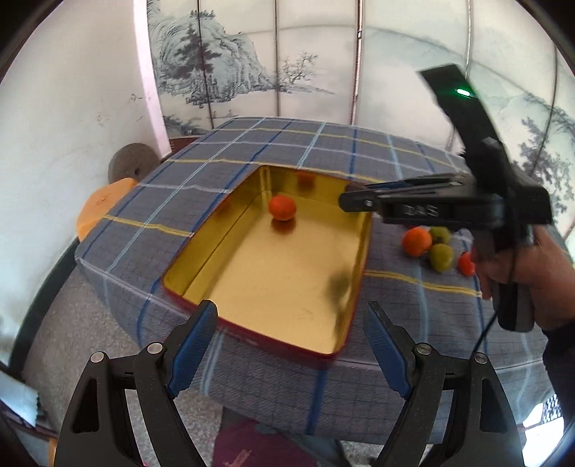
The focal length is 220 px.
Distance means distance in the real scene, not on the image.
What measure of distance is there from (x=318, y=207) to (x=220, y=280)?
7.05 inches

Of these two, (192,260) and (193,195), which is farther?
(193,195)

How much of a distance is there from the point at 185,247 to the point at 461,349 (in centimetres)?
32.7

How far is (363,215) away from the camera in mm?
319

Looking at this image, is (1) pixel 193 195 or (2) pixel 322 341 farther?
(1) pixel 193 195

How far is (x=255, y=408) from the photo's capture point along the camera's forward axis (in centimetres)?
15.7

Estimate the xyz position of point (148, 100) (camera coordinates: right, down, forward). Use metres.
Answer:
(-1.115, -1.140, 1.217)

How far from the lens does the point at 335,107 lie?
2.989 ft

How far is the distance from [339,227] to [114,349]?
3.670 ft

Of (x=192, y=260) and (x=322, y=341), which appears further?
(x=192, y=260)

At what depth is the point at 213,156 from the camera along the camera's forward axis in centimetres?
47.1

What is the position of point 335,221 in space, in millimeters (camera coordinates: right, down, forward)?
(68, -31, 309)

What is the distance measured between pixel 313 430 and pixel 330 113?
1.16 metres

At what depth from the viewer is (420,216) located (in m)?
0.11

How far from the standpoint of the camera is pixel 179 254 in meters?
0.21

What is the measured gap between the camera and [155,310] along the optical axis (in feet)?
0.70

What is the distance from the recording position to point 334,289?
0.24m

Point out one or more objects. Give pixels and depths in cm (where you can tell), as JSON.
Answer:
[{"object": "orange fruit", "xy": [282, 207], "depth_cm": 28.8}, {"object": "tin", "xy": [356, 269]}]
